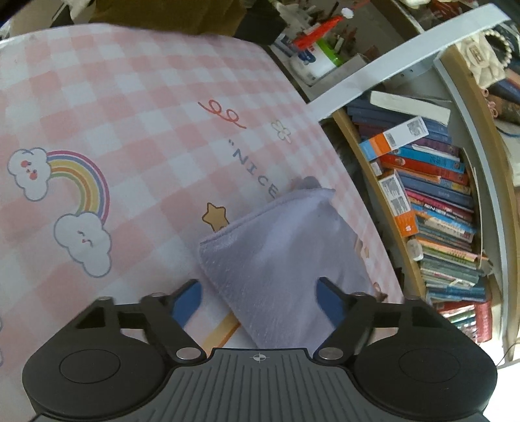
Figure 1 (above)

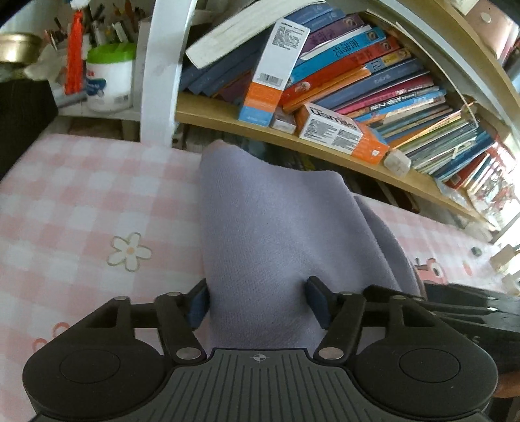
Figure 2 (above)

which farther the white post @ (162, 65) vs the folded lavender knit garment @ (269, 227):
The white post
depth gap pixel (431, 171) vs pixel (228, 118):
13.4 cm
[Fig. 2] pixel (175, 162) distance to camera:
26.7 cm
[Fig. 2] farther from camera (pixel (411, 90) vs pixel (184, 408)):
Pixel (411, 90)
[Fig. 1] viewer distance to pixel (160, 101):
19.0 cm
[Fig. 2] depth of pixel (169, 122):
26.0 cm
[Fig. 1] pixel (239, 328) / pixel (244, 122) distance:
22.1 cm
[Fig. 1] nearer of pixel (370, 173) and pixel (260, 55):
Pixel (260, 55)
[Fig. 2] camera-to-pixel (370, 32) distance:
23.7 cm
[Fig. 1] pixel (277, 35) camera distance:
41.3 cm
